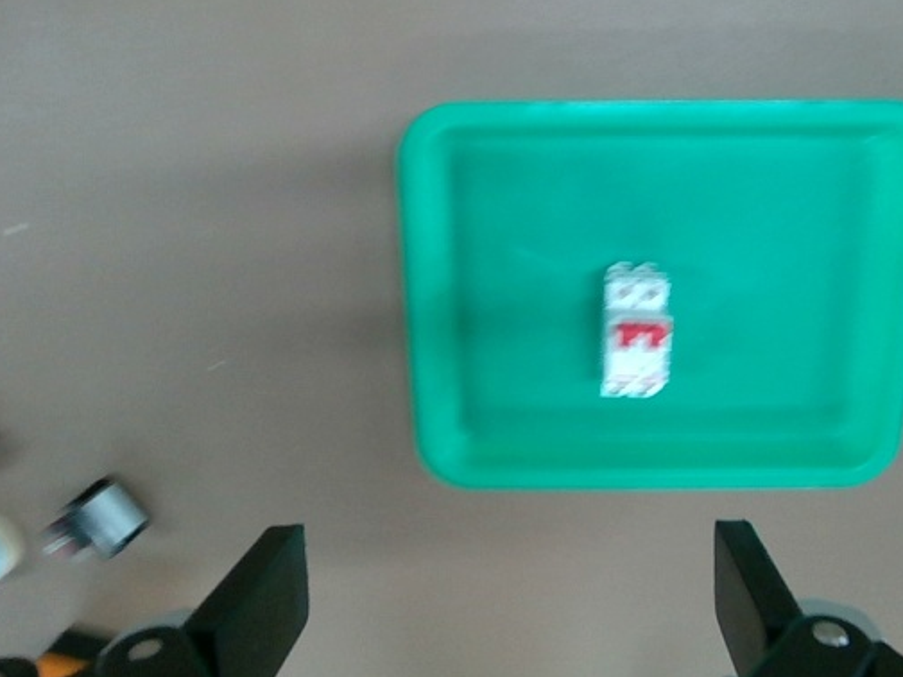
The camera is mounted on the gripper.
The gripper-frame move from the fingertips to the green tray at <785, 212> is 16.6 cm to the right, 7.1 cm up and 30.3 cm forward.
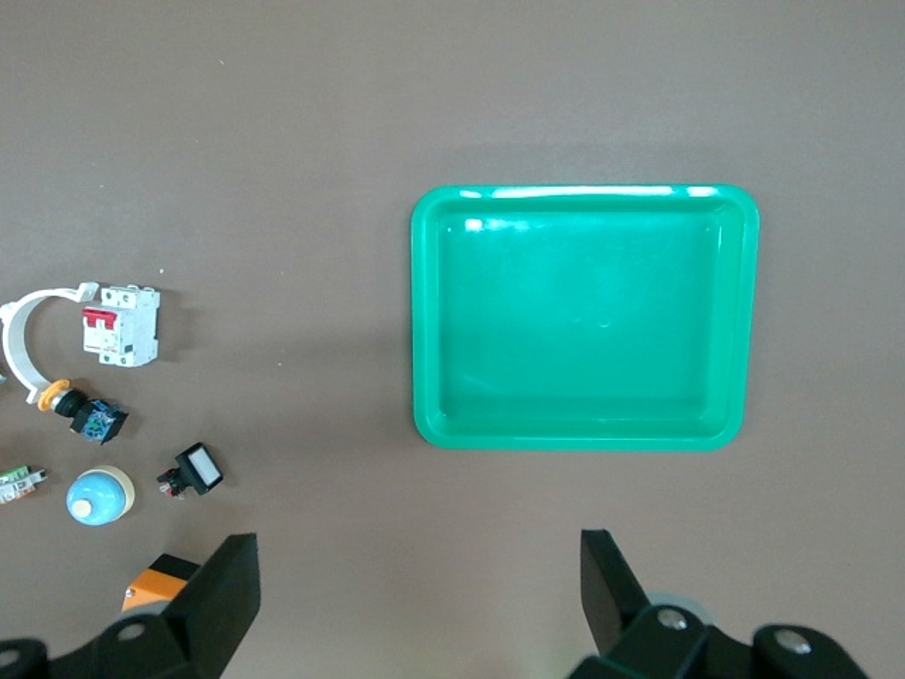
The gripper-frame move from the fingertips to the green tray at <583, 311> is 14.6 cm to the right, 4.4 cm up and 40.6 cm forward.
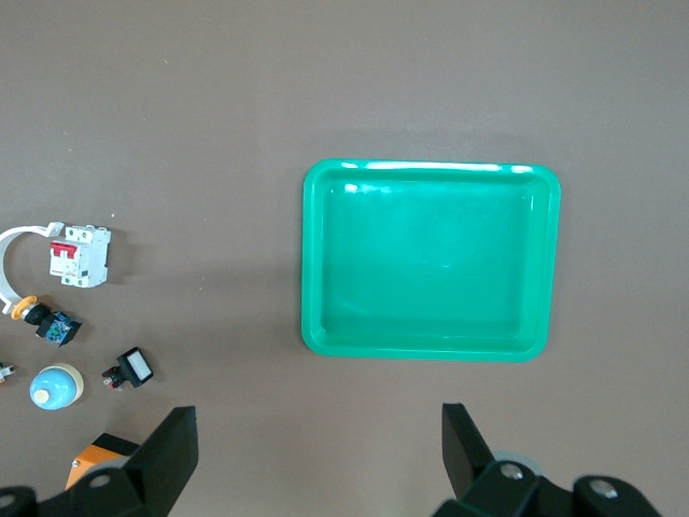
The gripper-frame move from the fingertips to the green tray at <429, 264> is 12.8 cm to the right, 0.6 cm up and 41.5 cm forward.
